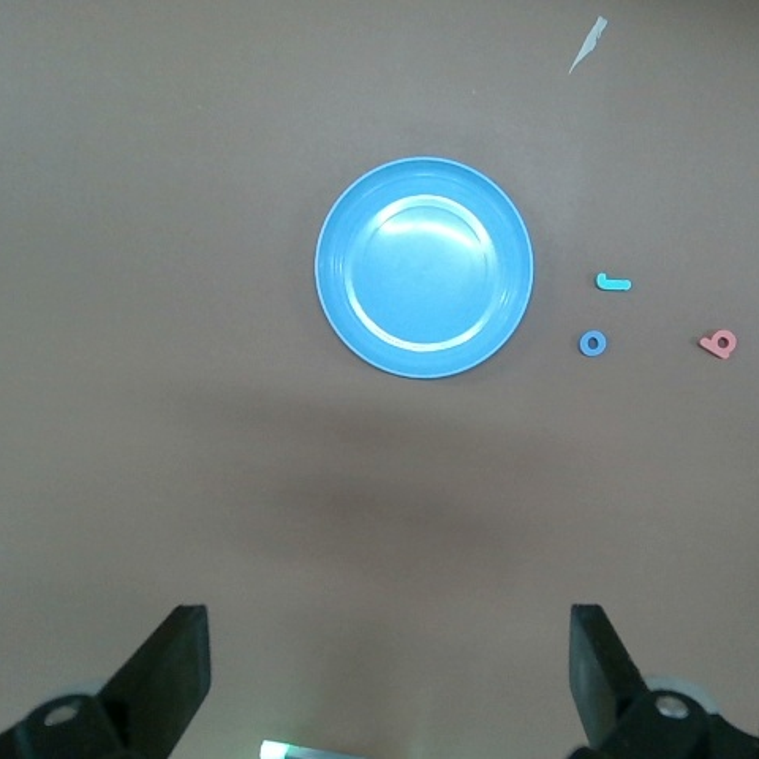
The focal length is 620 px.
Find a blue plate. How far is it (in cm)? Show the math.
Pixel: (422, 249)
Edge pixels: (347, 190), (502, 345)
Apparent span = sqrt((502 - 347)^2 + (345 - 190)^2) = 219 px
True span: about 19.8 cm
Depth = focal length * true span / apparent span = 620 * 19.8 / 219 = 56.1 cm
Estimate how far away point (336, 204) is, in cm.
54.3
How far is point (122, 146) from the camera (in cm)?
55.5
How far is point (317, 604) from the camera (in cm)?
63.6
